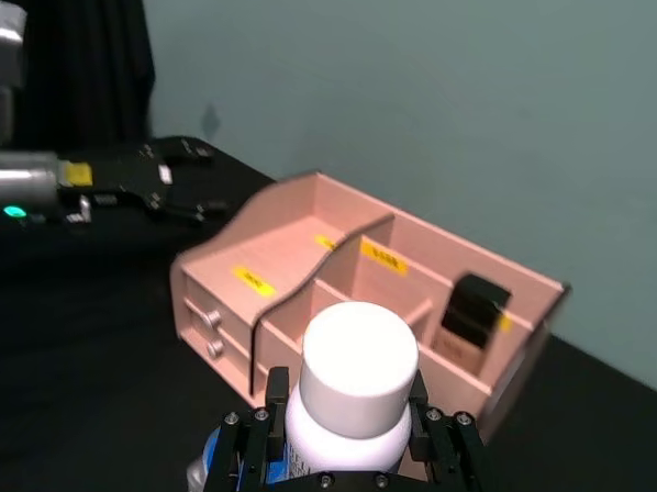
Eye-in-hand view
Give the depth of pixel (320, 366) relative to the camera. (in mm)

roughly 120 mm

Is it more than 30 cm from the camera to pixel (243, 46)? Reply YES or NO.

YES

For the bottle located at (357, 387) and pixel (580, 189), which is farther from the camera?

pixel (580, 189)

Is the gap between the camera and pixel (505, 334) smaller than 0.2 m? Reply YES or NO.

NO

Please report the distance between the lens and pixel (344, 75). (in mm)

roughly 615 mm

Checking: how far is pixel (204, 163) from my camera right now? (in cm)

roughly 47 cm

